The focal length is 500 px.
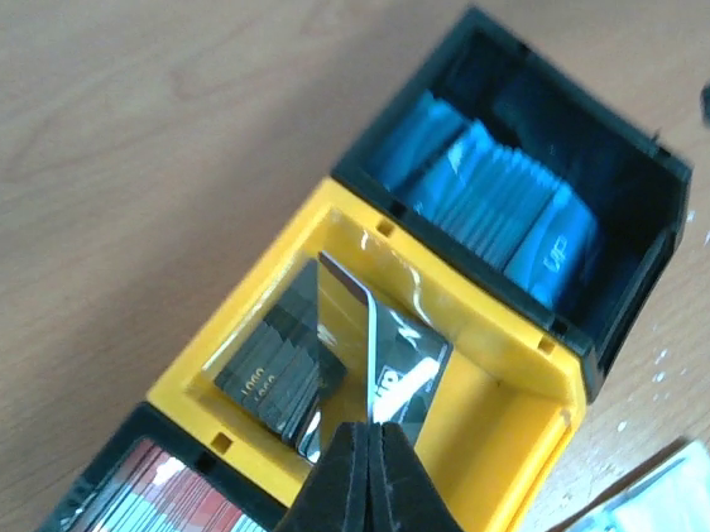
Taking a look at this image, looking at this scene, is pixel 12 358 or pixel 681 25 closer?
pixel 12 358

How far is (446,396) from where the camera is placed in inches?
11.13

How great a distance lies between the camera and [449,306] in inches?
9.18

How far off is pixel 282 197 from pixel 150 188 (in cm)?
7.6

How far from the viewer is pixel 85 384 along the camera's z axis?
262 millimetres

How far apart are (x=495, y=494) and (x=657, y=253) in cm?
16.2

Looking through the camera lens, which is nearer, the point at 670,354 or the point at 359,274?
the point at 359,274

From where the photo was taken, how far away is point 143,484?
189mm

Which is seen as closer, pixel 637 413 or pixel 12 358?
pixel 12 358

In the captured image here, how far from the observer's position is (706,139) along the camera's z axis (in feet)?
1.136

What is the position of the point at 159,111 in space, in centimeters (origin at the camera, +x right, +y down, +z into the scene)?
(-11.7, -9.3, 29.8)

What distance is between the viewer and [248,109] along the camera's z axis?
0.306 metres

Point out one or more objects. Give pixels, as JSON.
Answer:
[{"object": "black credit card", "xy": [344, 334]}]

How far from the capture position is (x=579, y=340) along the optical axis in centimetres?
21.9

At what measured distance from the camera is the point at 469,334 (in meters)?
0.249

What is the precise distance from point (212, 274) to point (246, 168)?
67 millimetres

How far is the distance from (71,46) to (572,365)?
1.090 ft

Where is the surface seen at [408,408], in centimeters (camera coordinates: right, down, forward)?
(2.9, 7.6, 26.2)
